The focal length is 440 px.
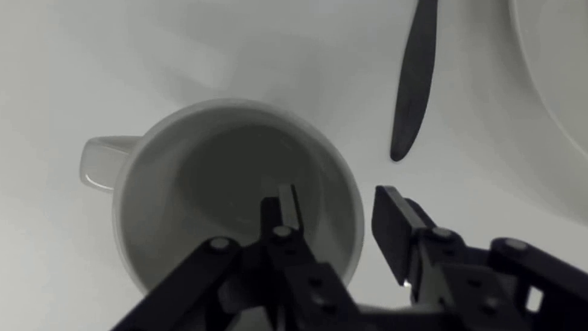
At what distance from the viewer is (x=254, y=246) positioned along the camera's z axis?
130 mm

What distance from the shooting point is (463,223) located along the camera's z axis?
0.263 metres

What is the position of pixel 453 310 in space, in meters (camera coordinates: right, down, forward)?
(0.034, 0.031, 0.099)

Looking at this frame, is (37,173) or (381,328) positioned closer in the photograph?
(381,328)

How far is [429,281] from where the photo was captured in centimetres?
12.1

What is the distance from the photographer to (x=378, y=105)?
0.253 m

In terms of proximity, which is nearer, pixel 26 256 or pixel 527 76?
pixel 527 76

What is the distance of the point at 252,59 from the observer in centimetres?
25.1

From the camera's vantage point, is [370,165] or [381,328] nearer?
[381,328]

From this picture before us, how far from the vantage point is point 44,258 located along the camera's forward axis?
0.277m

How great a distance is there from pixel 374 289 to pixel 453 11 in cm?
16.4

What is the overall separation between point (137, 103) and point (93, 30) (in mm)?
49

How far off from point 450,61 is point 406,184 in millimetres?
72

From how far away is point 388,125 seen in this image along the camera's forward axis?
0.837 feet

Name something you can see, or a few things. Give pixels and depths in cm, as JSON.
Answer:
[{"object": "mug", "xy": [231, 168], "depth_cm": 24.3}]

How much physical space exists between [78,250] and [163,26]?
0.151 m

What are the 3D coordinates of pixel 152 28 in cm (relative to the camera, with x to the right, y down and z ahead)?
(-8.1, -7.9, 25.0)

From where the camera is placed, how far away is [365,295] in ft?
0.898
